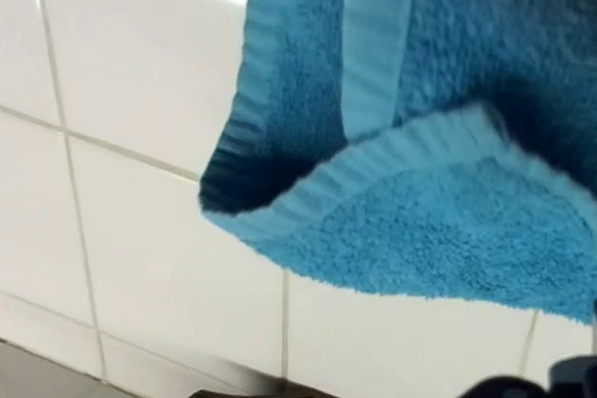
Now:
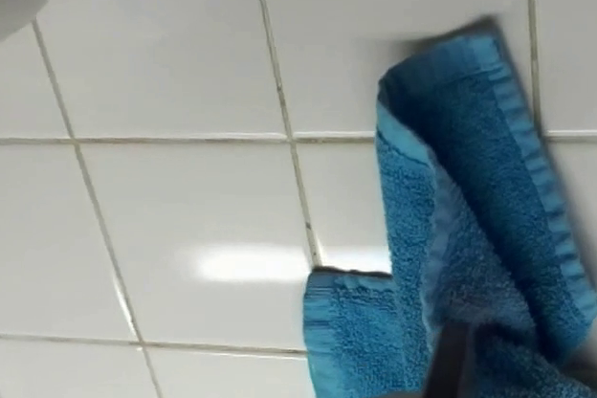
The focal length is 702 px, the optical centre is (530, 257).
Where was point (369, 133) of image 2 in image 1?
out of view
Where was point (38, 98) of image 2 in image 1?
out of view
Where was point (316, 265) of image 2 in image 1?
out of view
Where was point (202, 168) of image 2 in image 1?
out of view
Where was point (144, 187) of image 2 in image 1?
out of view
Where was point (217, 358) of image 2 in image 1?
out of view
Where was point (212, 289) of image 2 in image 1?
out of view
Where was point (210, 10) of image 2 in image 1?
out of view
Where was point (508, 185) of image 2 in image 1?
out of view
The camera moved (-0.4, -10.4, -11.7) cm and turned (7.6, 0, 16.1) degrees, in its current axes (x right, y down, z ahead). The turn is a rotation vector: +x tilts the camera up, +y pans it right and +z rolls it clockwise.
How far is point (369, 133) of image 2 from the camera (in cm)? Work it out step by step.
Same point in image 1: out of view, so can't triangulate
Depth by eye ≈ 30.5 cm
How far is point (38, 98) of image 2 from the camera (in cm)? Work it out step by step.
Same point in image 1: out of view, so can't triangulate
Depth by eye ≈ 32.8 cm
